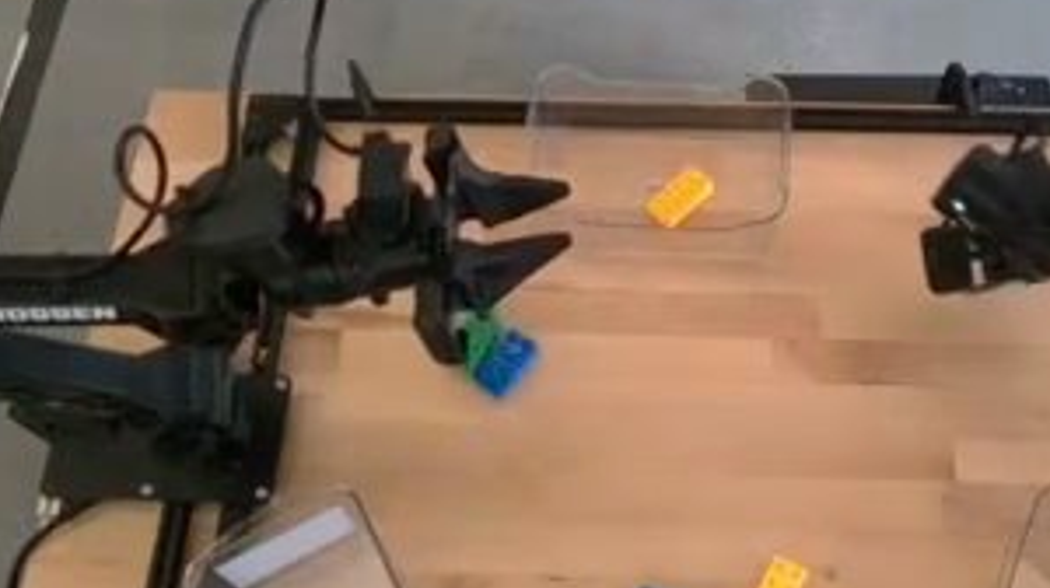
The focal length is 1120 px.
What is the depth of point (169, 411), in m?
0.888
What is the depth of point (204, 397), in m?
0.913
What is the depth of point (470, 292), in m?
0.718
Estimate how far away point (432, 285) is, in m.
0.693
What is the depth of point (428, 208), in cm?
76.2
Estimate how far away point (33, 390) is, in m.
0.833
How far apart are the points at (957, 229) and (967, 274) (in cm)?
4.3
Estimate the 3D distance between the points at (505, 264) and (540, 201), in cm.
6.2
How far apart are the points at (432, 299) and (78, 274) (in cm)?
25.0
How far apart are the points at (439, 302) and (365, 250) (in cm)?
7.9
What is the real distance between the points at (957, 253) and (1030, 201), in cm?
13.3
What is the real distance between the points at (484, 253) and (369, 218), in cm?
7.5
